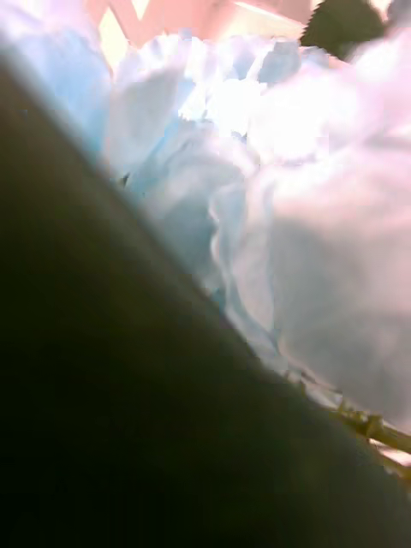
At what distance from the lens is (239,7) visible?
203 mm

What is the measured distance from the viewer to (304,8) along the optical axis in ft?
0.626
